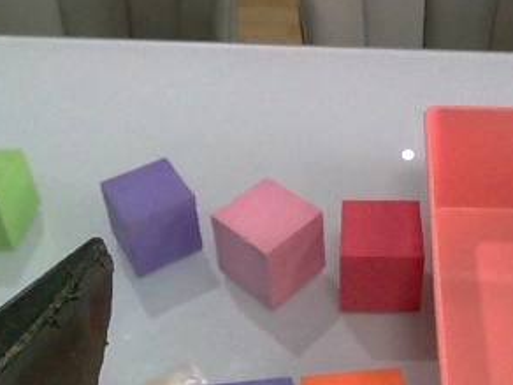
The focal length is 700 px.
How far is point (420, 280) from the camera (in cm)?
51.6
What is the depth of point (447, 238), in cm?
60.0
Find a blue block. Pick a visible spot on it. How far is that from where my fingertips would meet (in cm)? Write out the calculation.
Where the fingertips would meet: at (398, 271), depth ≈ 10.0 cm
Blue block: at (153, 206), depth ≈ 55.2 cm
Ahead = object depth − fingertip depth = 55.2 − 10.0 = 45.2 cm
Right of the fingertips ≈ -15.7 cm
Down from the fingertips ≈ 5.1 cm
Straight-line distance = √(ahead² + right² + down²) = √(45.2² + (-15.7)² + 5.1²) = 48.1 cm
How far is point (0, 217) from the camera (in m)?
0.573
